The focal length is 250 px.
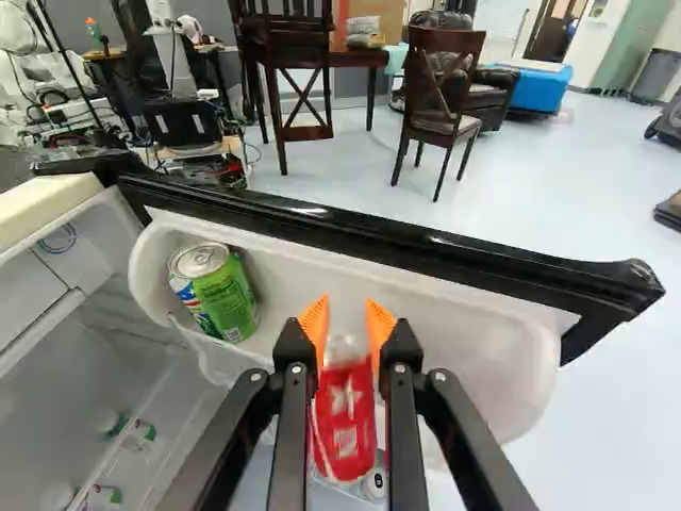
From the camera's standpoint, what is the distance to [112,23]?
1950mm

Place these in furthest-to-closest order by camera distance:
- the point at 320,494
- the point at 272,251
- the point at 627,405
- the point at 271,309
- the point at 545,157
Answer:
the point at 545,157, the point at 627,405, the point at 320,494, the point at 271,309, the point at 272,251

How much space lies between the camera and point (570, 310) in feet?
0.611

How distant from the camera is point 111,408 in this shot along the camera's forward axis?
1.564 ft

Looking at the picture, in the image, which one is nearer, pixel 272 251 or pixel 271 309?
pixel 272 251

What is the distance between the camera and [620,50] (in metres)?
3.858

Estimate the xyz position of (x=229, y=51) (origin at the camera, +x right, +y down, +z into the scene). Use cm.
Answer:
(-110.7, -195.6, 228.3)

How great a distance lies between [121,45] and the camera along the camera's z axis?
78.83 inches

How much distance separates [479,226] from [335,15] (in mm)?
1709

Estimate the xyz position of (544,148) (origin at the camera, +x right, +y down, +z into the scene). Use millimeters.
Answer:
(2001, -1210, 2592)

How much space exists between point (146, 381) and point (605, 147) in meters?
4.185

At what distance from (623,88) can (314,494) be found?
279.10 inches

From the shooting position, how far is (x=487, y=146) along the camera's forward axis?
2556mm

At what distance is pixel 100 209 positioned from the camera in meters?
0.269

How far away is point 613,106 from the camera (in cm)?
409.6

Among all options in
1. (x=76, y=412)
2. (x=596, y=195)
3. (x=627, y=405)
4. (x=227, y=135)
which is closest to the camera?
(x=76, y=412)

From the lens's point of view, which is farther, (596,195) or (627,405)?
(596,195)

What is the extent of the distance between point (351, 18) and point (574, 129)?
3.103m

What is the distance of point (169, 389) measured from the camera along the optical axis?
51.6cm

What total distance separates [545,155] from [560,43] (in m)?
3.547

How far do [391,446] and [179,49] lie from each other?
1.980 m

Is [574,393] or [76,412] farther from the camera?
[574,393]

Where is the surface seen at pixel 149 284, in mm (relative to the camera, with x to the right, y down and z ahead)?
(-212, 20, 265)
